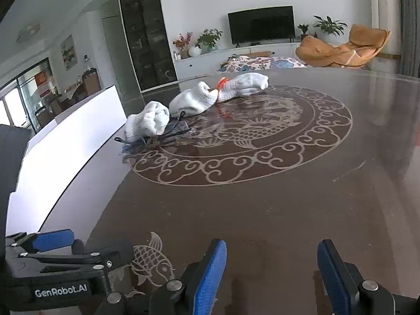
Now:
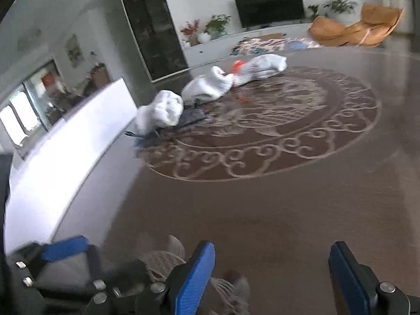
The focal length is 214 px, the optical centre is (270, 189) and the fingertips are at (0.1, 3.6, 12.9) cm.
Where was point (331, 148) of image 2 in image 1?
[300, 161]
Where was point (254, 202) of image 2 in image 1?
[227, 205]
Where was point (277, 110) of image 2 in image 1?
[255, 126]
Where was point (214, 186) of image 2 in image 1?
[193, 190]
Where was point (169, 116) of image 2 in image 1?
[156, 126]
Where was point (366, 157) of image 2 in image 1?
[333, 169]
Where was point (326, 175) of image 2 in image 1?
[293, 184]
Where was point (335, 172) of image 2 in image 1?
[302, 181]
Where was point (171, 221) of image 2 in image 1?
[153, 220]
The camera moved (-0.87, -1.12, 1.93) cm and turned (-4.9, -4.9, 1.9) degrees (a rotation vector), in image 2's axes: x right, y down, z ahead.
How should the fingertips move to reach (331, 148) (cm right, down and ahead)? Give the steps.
Same point in image 1: (300, 161)
Lens distortion: too large to triangulate
Estimated depth ≈ 19.4 cm
Right of the camera ≈ 5.8 cm
Down from the camera ≈ -3.9 cm
Offset = (right, down, depth) - fingertips = (5.8, -3.9, 19.4) - (0.1, 3.6, 12.9) = (5.7, -7.5, 6.5) cm
If I closed now, would that point be between the fingertips? no
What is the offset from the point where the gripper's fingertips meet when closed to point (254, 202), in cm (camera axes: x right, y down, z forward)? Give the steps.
Same point in image 1: (227, 205)
Lens distortion: small
Corrected for the turn = (227, 205) rotated by (4.9, 4.9, -1.9) degrees = (246, 188)
Parallax in y = 188 - 202 = -14 px
Pixels from centre = 188 - 189 = -1 px
Depth = (focal length · move down - pixels from centre · move ahead) / parallax = (214 · (-1.12) - (-1) · 1.93) / (-14) = (-239.68 - (-1.93)) / (-14) = -237.75 / (-14) = 17.0 cm
Right of the camera = (x - centre x) · depth / focal length = (254 - 270) · 17.0 / 214 = -1.3 cm
Down from the camera = (y - centre y) · depth / focal length = (202 - 189) · 17.0 / 214 = 1.0 cm
Offset = (right, down, depth) - fingertips = (-1.3, 1.0, 17.0) - (0.1, 3.6, 12.9) = (-1.4, -2.6, 4.1) cm
If I closed now, would that point be between the fingertips? no
